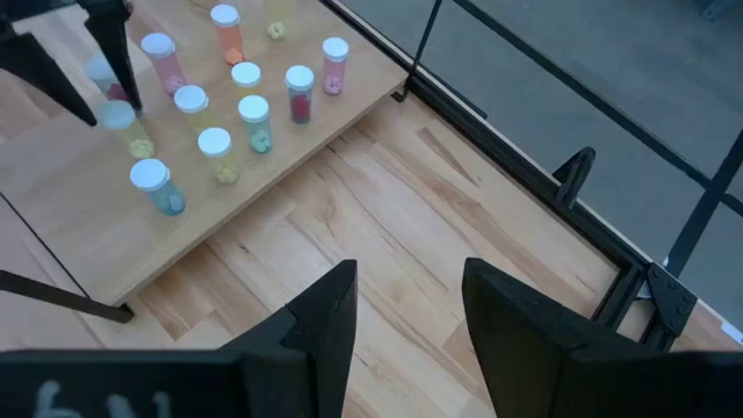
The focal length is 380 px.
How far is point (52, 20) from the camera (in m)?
0.470
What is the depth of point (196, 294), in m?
0.366
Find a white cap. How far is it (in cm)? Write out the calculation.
Location: (148, 174)
Edge pixels: (137, 186), (161, 162)
Apparent size = √((161 − 137)² + (186 − 162)²) = 34 px
Real size ≈ 2.6 cm
Depth = focal length × real size / apparent size = 380 × 2.6 / 34 = 29.1 cm
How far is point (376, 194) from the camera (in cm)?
44.8
